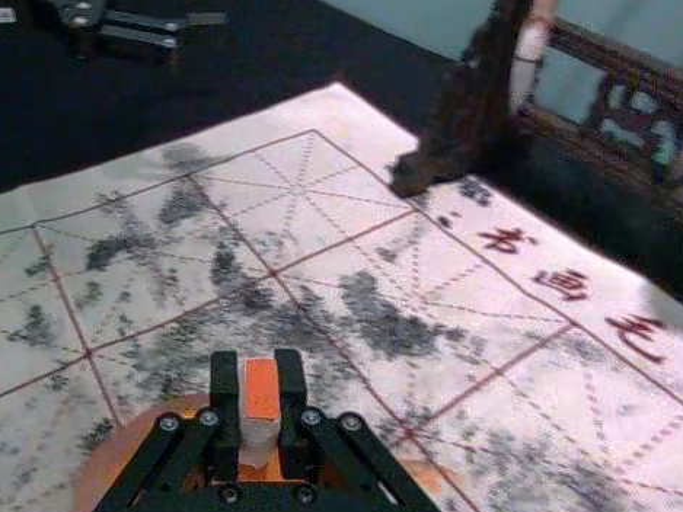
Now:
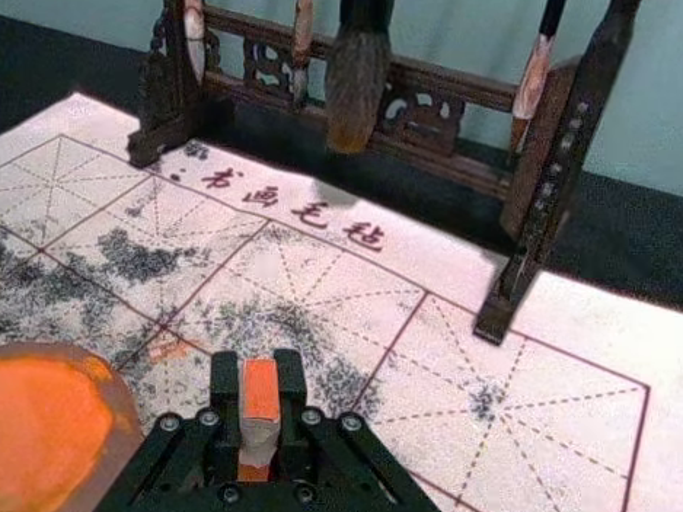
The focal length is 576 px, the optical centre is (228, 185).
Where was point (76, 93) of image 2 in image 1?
[337, 83]
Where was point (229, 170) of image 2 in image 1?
[517, 231]
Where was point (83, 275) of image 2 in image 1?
[317, 323]
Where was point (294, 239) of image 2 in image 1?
[610, 366]
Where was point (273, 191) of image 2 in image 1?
[578, 279]
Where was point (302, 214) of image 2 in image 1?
[623, 329]
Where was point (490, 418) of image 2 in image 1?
out of view
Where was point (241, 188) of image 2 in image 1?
[532, 261]
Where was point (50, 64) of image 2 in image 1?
[311, 41]
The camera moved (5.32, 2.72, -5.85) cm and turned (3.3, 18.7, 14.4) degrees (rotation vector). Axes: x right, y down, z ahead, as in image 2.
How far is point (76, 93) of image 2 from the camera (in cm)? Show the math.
Same point in image 1: (337, 83)
Lens distortion: small
Without the rotation = (337, 83) rotated by (-3.3, -18.7, -14.4) degrees = (125, 117)
Shift in x = 125 - 76 = 49 px
Pixels from centre = 125 - 228 = -103 px
Depth = (focal length * move right - pixels from centre * move ahead) / shift = (576 * 5.32 - (-103) * (-5.85)) / 49 = (3064.32 - 602.55) / 49 = 2461.77 / 49 = 50.2 cm
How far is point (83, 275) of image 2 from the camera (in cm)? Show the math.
Same point in image 1: (317, 323)
Lens distortion: small
Without the rotation = (317, 323) rotated by (-3.3, -18.7, -14.4) degrees = (166, 354)
Shift in x = 166 - 83 = 83 px
Pixels from centre = 166 - 228 = -62 px
Depth = (focal length * move right - pixels from centre * move ahead) / shift = (576 * 5.32 - (-62) * (-5.85)) / 83 = (3064.32 - 362.7) / 83 = 2701.62 / 83 = 32.5 cm
